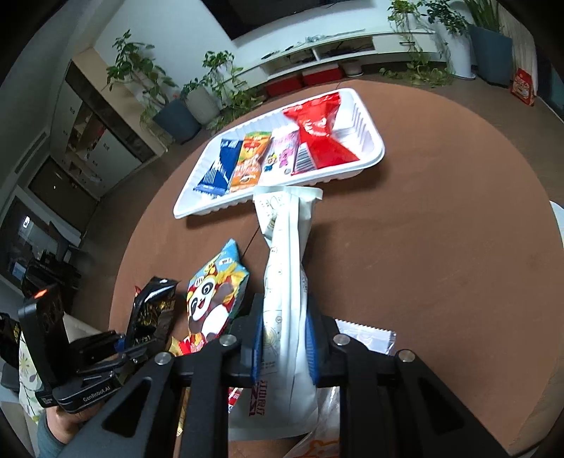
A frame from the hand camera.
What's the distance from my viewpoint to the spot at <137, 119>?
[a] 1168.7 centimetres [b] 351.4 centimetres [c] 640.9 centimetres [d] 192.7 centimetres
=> d
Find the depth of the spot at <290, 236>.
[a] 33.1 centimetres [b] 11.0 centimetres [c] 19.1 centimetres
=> b
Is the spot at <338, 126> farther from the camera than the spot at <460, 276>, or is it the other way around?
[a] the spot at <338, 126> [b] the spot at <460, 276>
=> a
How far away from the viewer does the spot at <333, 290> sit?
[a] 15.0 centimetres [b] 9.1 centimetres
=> a
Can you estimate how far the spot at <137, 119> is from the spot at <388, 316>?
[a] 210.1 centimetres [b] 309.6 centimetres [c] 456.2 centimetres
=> b
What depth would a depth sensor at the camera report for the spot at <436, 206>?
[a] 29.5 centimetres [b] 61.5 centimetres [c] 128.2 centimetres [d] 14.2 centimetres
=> d
